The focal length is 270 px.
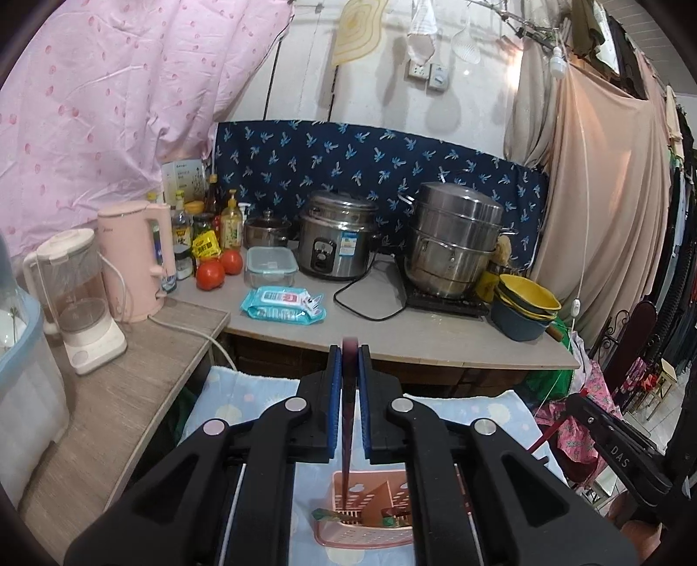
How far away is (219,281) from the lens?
68.4 centimetres

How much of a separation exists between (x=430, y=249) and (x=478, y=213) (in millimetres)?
171

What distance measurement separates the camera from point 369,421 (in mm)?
79

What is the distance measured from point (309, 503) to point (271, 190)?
105.9 centimetres

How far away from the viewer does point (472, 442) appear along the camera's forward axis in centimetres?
6.1

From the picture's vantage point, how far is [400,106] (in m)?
0.940

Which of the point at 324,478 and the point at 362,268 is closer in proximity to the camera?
the point at 324,478

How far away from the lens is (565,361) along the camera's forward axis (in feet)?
2.043

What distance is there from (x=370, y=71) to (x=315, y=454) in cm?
124.6

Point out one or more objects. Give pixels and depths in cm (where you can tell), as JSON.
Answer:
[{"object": "dark red chopstick", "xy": [348, 418]}, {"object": "blue dotted towel", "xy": [235, 392], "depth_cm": 42.1}, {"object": "rice cooker", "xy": [337, 237], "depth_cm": 78.1}, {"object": "wipes pack", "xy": [283, 304], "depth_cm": 61.2}, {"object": "blender", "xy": [80, 300]}, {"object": "steel steamer pot", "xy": [455, 242], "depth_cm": 69.9}]

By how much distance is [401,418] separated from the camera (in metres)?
0.075

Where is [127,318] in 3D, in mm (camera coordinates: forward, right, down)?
(430, -479, 78)

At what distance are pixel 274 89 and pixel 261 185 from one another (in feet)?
1.483

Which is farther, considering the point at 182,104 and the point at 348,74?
the point at 348,74

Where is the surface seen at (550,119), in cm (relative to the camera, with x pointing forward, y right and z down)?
(73.3, 85.8, -69.7)

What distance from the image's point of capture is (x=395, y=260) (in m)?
1.123

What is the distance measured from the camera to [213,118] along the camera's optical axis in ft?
2.685

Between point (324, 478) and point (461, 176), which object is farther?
point (461, 176)
